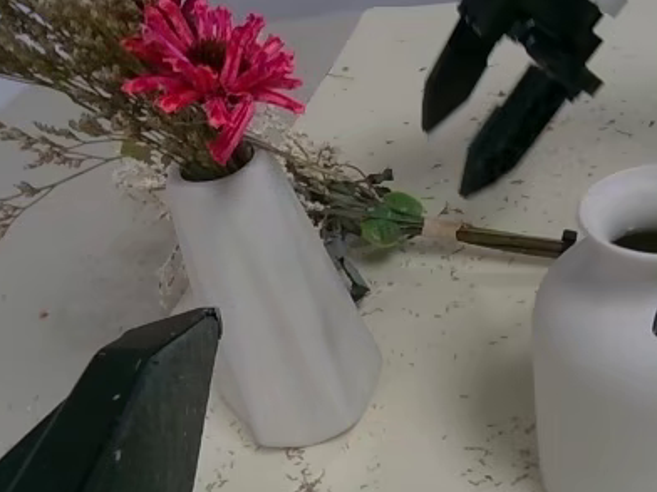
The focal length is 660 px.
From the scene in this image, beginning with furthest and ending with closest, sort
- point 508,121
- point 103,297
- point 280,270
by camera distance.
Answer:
point 103,297
point 508,121
point 280,270

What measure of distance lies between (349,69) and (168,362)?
0.59 meters

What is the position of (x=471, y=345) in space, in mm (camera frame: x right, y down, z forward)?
(69, 49, 314)

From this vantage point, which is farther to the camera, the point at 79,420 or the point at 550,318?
the point at 550,318

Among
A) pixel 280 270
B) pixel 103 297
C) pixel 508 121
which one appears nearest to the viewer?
pixel 280 270

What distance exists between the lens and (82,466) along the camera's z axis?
6.3 centimetres

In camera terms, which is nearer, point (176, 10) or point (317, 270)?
point (176, 10)

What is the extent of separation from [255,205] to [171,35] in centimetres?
6.1

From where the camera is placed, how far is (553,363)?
19.7 cm

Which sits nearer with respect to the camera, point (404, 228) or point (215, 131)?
point (215, 131)

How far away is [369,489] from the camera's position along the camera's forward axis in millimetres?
264

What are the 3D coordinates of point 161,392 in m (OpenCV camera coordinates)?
(-0.020, 0.017, 0.078)

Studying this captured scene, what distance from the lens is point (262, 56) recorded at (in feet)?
0.69

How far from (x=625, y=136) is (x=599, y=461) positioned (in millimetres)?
302

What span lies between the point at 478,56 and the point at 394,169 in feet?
0.44

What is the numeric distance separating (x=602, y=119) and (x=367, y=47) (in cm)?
28.4

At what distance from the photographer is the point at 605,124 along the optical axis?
454 millimetres

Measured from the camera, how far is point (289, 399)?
0.890ft

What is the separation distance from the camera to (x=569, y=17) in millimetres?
288

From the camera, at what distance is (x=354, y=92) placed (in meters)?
0.59

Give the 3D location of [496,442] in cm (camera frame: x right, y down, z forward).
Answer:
(7.0, 8.2, 26.7)

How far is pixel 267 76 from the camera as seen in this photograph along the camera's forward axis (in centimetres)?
21.0
